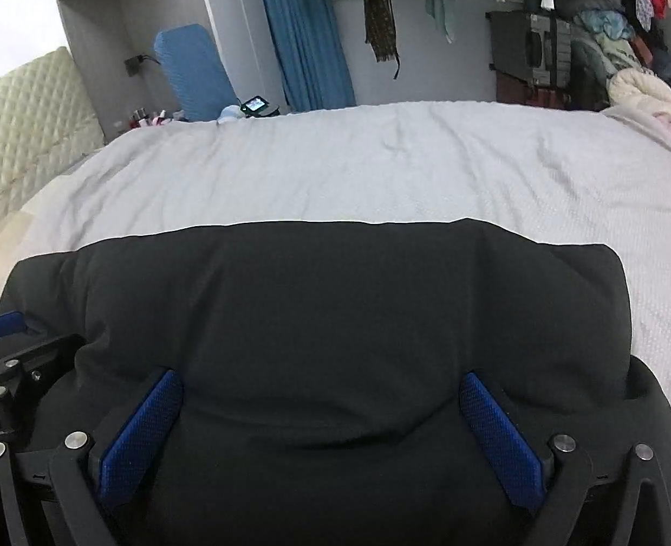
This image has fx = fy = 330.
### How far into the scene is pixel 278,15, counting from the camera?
60.7 in

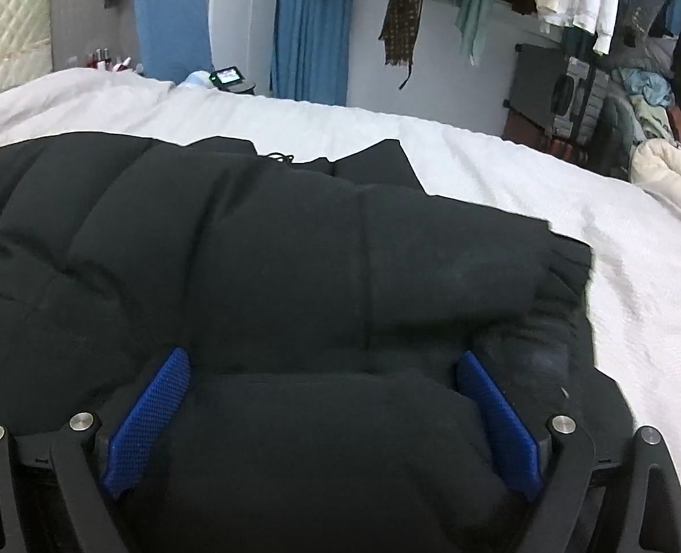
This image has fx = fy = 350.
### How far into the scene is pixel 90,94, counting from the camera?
20.7 in

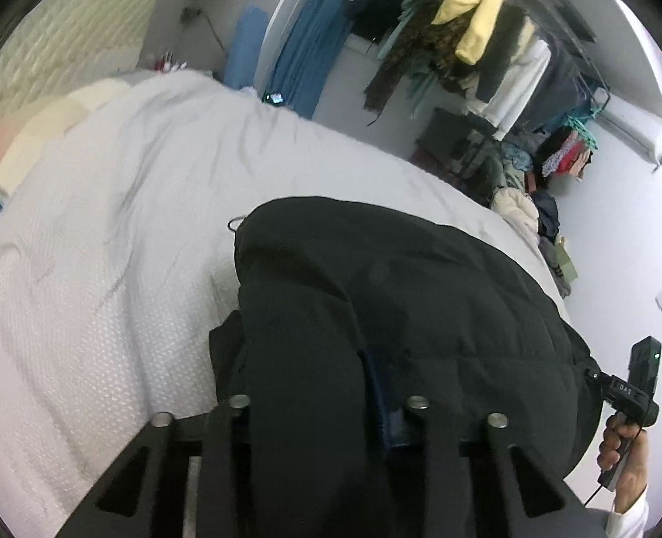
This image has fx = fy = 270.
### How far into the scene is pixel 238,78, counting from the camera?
33.0 in

